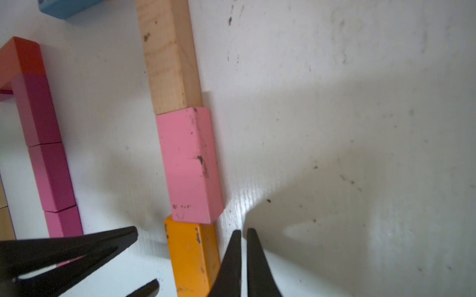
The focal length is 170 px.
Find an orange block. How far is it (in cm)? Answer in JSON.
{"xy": [192, 257], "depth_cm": 10.1}
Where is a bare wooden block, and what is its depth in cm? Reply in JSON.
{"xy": [167, 57], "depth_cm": 8.7}
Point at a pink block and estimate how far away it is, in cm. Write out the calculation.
Pixel: (190, 164)
Edge pixels: (182, 109), (200, 223)
Size in pixels = √((200 − 182)² + (223 − 109)²) = 115 px
Real size ≈ 6.0 cm
Distance from the camera = focal length × real size ÷ size in pixels = 170 × 6.0 ÷ 115 = 8.9 cm
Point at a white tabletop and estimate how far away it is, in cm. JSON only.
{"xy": [334, 103], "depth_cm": 7.7}
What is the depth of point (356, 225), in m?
0.081
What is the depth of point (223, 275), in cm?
6.5
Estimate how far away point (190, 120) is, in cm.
8.7
